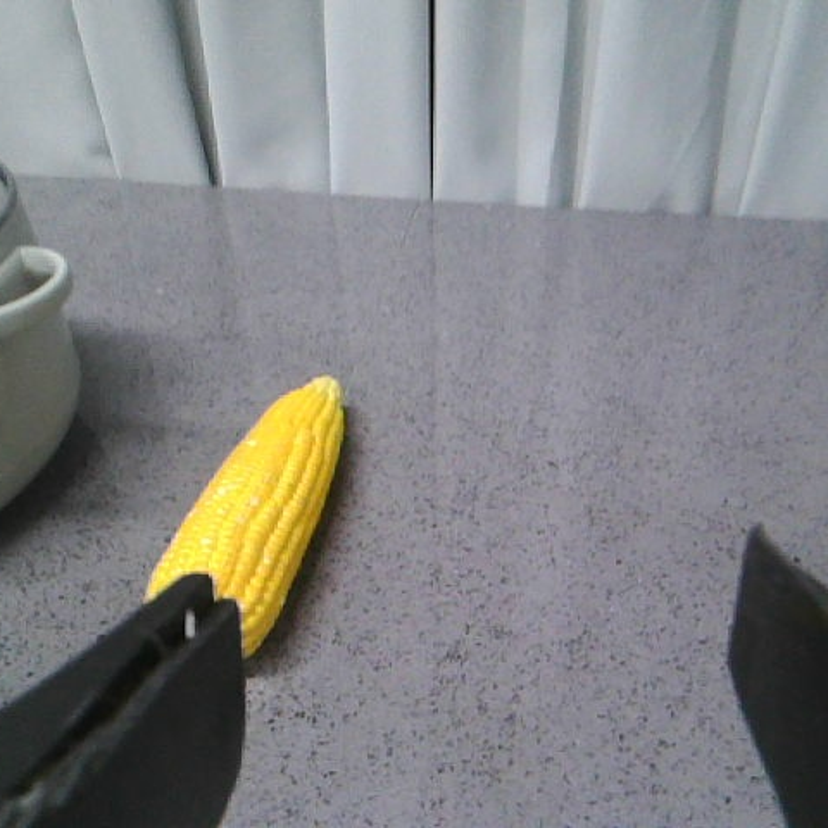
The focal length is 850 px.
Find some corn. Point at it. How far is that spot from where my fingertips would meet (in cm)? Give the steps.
Where the fingertips would meet: at (487, 627), depth ≈ 11.7 cm
Corn: at (247, 530), depth ≈ 34.1 cm
Ahead = object depth - fingertip depth = 34.1 - 11.7 = 22.4 cm
Right of the fingertips ≈ -9.0 cm
Down from the fingertips ≈ 2.3 cm
Distance = √(ahead² + right² + down²) = √(22.4² + (-9.0)² + 2.3²) = 24.2 cm
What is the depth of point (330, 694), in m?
0.333
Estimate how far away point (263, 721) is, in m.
0.322
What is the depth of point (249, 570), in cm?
33.0
